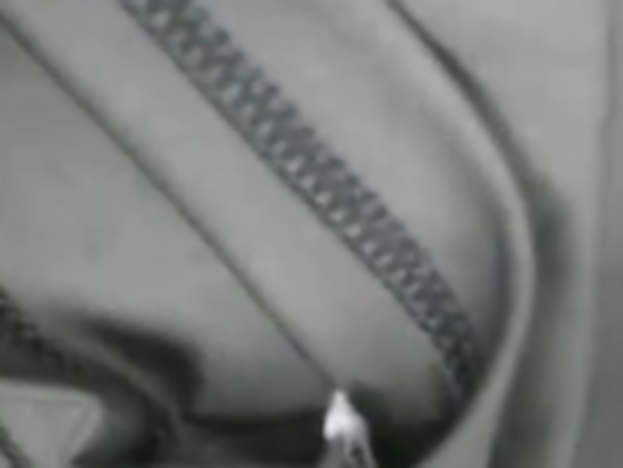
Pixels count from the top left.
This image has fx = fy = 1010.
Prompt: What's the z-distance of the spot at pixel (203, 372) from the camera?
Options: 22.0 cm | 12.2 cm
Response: 12.2 cm

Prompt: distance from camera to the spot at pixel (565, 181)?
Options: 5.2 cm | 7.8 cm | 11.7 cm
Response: 11.7 cm

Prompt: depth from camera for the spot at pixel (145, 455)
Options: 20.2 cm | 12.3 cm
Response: 12.3 cm

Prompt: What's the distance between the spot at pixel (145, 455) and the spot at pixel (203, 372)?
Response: 1.3 cm

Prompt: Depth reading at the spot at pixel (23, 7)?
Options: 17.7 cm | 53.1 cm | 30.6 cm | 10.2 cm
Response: 10.2 cm

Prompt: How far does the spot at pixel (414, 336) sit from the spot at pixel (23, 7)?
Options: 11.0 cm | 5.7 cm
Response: 5.7 cm

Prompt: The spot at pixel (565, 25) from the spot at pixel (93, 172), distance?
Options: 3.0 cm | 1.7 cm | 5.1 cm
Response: 5.1 cm

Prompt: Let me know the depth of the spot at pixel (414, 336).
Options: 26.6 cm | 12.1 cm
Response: 12.1 cm

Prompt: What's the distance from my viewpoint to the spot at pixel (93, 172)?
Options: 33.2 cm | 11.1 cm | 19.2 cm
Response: 11.1 cm

